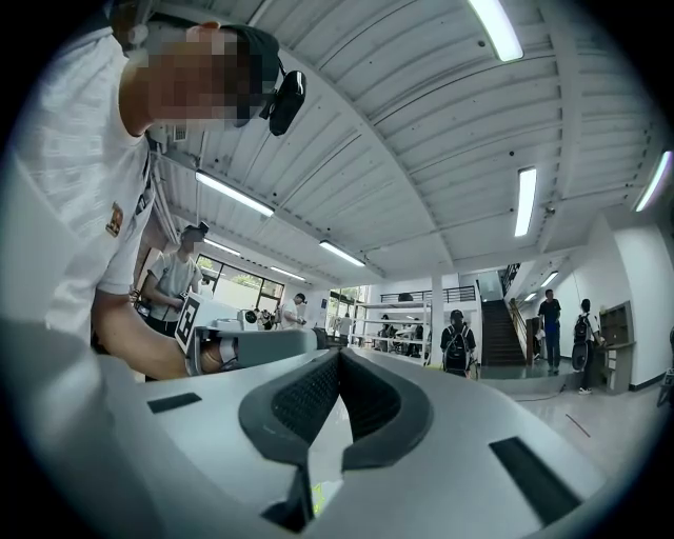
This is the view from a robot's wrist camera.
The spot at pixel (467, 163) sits 137.3 centimeters from the camera.
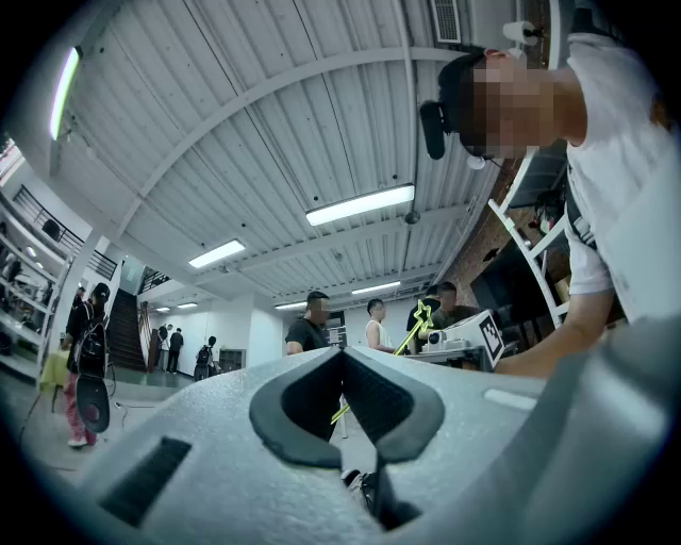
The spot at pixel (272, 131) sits 124.7 centimeters from the camera.
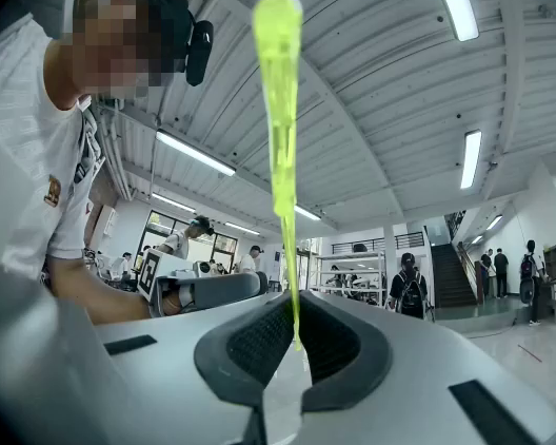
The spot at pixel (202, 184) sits 367.5 centimeters from the camera.
